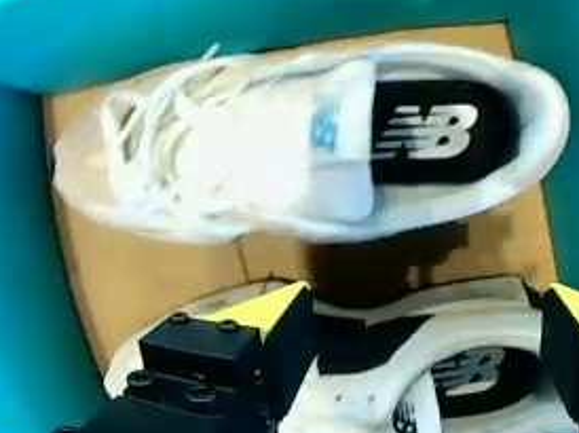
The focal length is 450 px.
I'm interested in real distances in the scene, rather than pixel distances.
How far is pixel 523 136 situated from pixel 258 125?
11.5 centimetres

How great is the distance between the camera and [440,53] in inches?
7.30

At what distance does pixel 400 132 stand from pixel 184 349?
18.4cm

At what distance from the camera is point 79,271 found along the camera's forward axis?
31.2 cm

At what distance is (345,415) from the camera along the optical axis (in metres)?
0.195

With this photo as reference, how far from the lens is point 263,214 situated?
181mm

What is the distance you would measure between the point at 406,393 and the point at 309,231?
0.295 feet

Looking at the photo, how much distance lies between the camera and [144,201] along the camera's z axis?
0.200 m

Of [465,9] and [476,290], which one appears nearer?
[465,9]

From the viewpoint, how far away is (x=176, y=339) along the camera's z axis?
3.38 inches

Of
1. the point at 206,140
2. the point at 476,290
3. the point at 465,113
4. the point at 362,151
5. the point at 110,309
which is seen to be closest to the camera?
the point at 362,151

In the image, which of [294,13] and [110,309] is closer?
[294,13]

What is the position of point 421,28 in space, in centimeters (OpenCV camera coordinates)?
(8.4, -12.4, 26.5)

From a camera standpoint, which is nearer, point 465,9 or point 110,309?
point 465,9

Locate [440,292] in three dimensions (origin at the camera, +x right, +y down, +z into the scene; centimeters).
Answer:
(9.2, 5.0, 26.9)

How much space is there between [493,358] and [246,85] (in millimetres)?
206

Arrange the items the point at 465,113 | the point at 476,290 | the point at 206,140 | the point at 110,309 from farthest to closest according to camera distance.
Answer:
the point at 110,309 > the point at 476,290 > the point at 465,113 > the point at 206,140

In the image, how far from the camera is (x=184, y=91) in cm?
19.3

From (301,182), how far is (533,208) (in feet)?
0.613

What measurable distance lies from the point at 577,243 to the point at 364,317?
0.455 ft

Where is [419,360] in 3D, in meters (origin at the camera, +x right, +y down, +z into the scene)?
(0.055, 0.068, 0.194)

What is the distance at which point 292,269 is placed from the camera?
292mm

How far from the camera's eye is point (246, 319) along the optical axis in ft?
0.322
